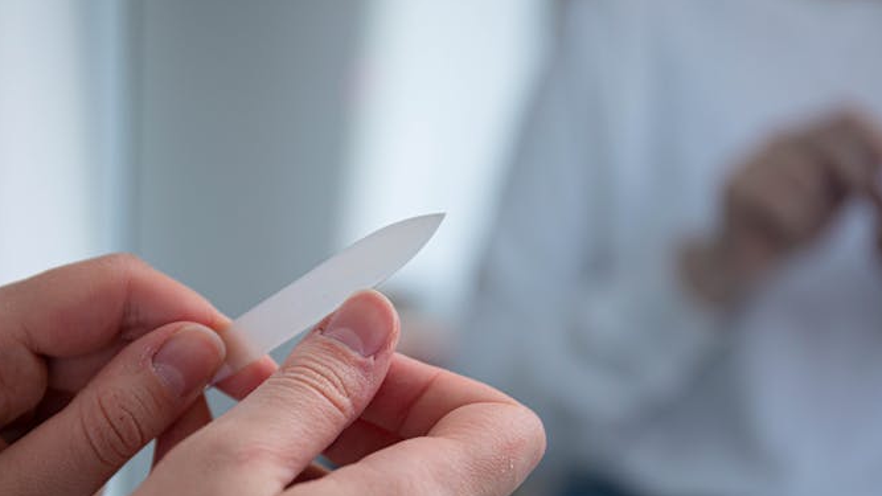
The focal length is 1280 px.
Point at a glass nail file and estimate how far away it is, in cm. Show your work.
Pixel: (328, 287)
Endpoints: (228, 361), (442, 213)
Size in the image = sqrt((442 - 228)^2 + (361 - 213)^2) = 260 px
True size ≈ 6.2 cm
Distance from the camera = focal length * true size / size in the image = 1280 * 6.2 / 260 = 30.5 cm
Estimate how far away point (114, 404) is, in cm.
30.2
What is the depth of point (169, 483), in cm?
24.7
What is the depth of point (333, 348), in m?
0.28
